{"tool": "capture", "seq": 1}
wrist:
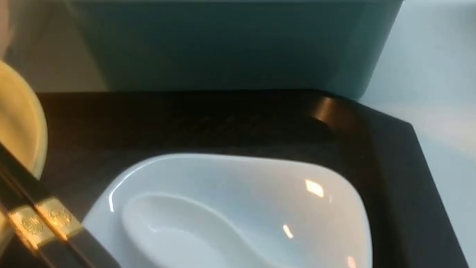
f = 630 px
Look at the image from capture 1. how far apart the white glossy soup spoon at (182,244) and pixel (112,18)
Roughly 5.6 inches.
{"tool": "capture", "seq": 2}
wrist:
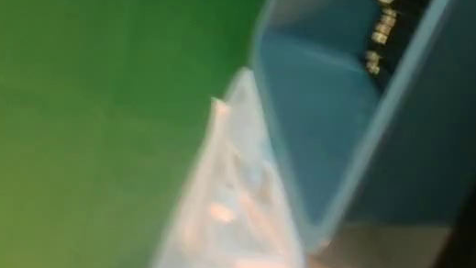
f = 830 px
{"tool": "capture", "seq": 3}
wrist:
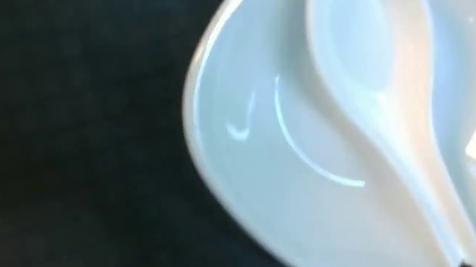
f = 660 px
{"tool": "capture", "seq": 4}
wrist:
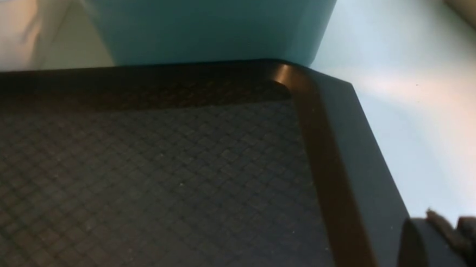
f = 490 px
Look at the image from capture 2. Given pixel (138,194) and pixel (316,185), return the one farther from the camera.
Pixel (138,194) is further away.
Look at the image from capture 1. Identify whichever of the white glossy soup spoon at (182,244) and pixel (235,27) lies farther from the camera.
Pixel (235,27) lies farther out.
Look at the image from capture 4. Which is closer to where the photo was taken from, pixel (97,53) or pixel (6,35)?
Pretty sure it's pixel (6,35).
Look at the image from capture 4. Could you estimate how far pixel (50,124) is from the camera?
Roughly 14.7 inches from the viewpoint.
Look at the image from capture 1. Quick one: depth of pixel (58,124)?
Close to 16.0 inches.
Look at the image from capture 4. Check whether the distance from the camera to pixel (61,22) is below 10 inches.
No
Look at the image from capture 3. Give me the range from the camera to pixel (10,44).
8.9 inches from the camera.
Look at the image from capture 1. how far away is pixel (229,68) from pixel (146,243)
Best guess: 5.7 inches.
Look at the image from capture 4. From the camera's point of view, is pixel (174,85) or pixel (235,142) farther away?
Pixel (174,85) sits farther back.
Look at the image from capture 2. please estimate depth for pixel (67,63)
I'd say 26.8 inches.
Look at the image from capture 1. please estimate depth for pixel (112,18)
The depth is 14.5 inches.
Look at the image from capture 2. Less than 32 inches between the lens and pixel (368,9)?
Yes
